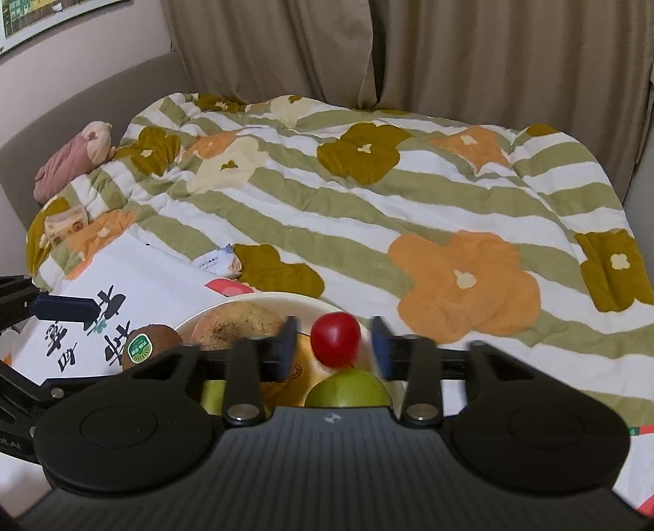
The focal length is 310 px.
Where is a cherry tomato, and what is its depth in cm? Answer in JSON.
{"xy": [334, 332], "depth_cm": 13.8}
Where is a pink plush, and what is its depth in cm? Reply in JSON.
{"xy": [89, 148], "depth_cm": 78.7}
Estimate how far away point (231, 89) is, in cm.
134.0
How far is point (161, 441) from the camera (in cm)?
4.3
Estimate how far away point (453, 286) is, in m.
0.473
